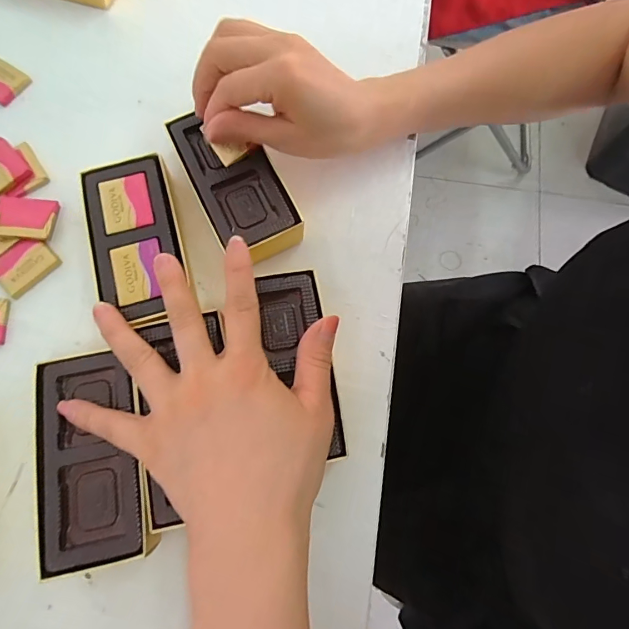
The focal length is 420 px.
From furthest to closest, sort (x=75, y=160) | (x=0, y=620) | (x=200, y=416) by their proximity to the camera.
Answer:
(x=75, y=160)
(x=0, y=620)
(x=200, y=416)

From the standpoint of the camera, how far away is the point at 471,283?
509 mm

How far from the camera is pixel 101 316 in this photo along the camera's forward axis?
0.818 ft

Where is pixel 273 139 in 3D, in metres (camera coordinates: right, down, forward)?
(-0.027, -0.113, 0.263)

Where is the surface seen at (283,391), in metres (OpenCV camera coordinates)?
(-0.016, 0.040, 0.229)

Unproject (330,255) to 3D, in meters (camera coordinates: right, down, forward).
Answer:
(0.012, -0.043, 0.302)

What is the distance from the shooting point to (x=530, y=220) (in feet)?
3.589

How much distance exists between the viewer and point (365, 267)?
0.303 meters

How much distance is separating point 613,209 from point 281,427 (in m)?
1.219

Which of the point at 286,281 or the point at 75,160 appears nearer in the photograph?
the point at 286,281

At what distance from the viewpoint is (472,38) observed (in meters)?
0.675

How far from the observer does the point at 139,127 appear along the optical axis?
1.076ft

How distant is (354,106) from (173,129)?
5.08 inches

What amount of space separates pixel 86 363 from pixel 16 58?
27.8 centimetres

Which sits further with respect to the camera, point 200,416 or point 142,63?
point 142,63

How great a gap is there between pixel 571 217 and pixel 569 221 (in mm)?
14

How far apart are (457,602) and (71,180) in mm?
492

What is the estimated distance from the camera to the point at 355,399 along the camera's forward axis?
282mm

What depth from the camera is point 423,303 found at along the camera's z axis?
1.559 ft

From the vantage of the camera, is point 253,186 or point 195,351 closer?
point 195,351

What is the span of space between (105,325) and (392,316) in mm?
183

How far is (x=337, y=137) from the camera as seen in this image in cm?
26.3

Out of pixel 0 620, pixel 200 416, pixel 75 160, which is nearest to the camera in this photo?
pixel 200 416
